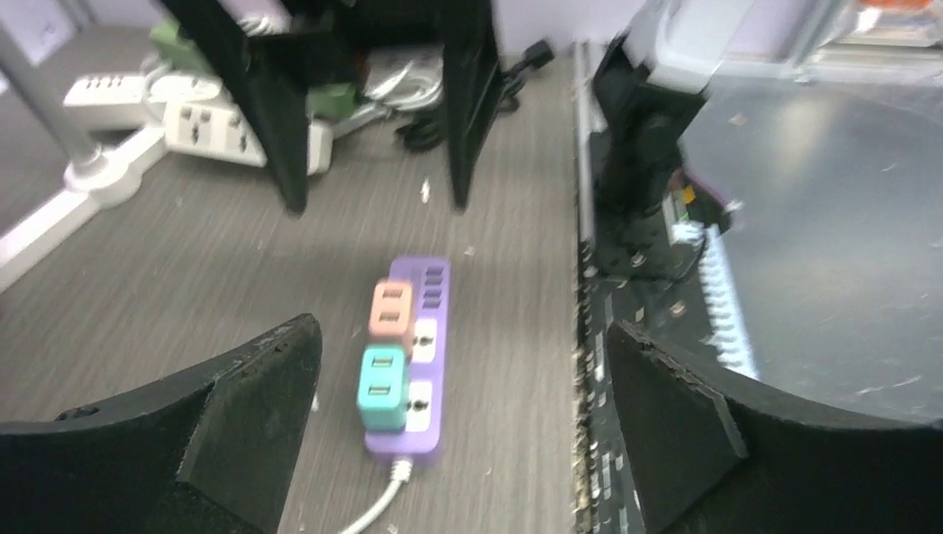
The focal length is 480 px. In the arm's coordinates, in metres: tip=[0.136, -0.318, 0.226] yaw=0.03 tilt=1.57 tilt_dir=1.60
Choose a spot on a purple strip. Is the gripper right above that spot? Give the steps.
Purple strip: pixel (427, 272)
Spot straight below the gripper: (473, 505)
Gap right in the image ~ -0.037 m
Gap up in the image ~ 0.166 m
Image right, in the arm's axes = (cos(yaw), sin(yaw)) = (cos(0.03), sin(0.03)) = (1.000, 0.030)
Image up, in the arm's axes = (-sin(yaw), cos(yaw)) = (-0.030, 1.000)
Move = gap right * image right + gap up * image up = -0.037 * (1.000, 0.030) + 0.166 * (-0.030, 1.000) = (-0.042, 0.165) m
Target = tip + move = (0.136, -0.318) + (-0.042, 0.165) = (0.094, -0.153) m
Distance to move = sqrt((-0.042)**2 + 0.165**2) = 0.170 m
Lined up (within 0.02 m)? 0.170 >= 0.02, so no
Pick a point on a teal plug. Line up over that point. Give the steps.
Teal plug: pixel (384, 375)
Spot straight below the gripper: (473, 505)
Gap right in the image ~ -0.052 m
Gap up in the image ~ 0.053 m
Image right, in the arm's axes = (cos(yaw), sin(yaw)) = (cos(0.03), sin(0.03)) = (1.000, 0.030)
Image up, in the arm's axes = (-sin(yaw), cos(yaw)) = (-0.030, 1.000)
Move = gap right * image right + gap up * image up = -0.052 * (1.000, 0.030) + 0.053 * (-0.030, 1.000) = (-0.054, 0.051) m
Target = tip + move = (0.136, -0.318) + (-0.054, 0.051) = (0.082, -0.267) m
Distance to move = sqrt((-0.054)**2 + 0.051**2) = 0.074 m
Already lined up (within 0.02 m)? 0.074 >= 0.02, so no
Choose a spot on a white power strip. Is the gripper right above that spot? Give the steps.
White power strip: pixel (207, 128)
Spot straight below the gripper: (473, 505)
Gap right in the image ~ -0.261 m
Gap up in the image ~ 0.325 m
Image right, in the arm's axes = (cos(yaw), sin(yaw)) = (cos(0.03), sin(0.03)) = (1.000, 0.030)
Image up, in the arm's axes = (-sin(yaw), cos(yaw)) = (-0.030, 1.000)
Move = gap right * image right + gap up * image up = -0.261 * (1.000, 0.030) + 0.325 * (-0.030, 1.000) = (-0.271, 0.317) m
Target = tip + move = (0.136, -0.318) + (-0.271, 0.317) = (-0.135, -0.001) m
Distance to move = sqrt((-0.271)**2 + 0.317**2) = 0.417 m
Lined up (within 0.02 m)? 0.417 >= 0.02, so no
